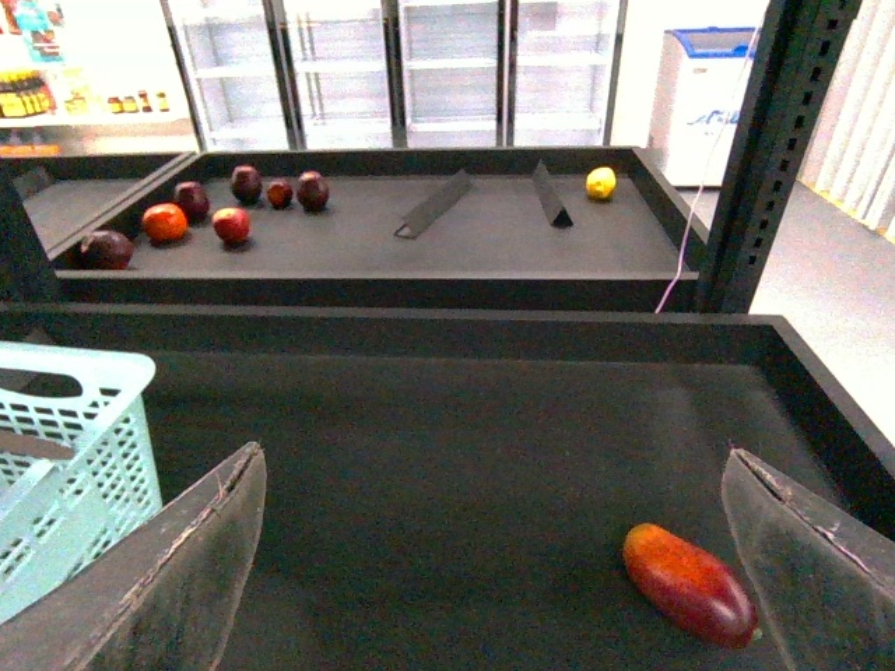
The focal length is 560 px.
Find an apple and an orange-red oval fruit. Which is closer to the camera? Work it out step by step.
Apple: pixel (231, 222), depth: about 114.4 cm
Orange-red oval fruit: pixel (688, 583), depth: about 46.7 cm
Compare the depths: 46.7 < 114.4
Closer to the camera: orange-red oval fruit
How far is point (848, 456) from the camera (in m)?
0.60
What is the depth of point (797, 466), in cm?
63.6
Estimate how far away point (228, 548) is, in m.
0.08
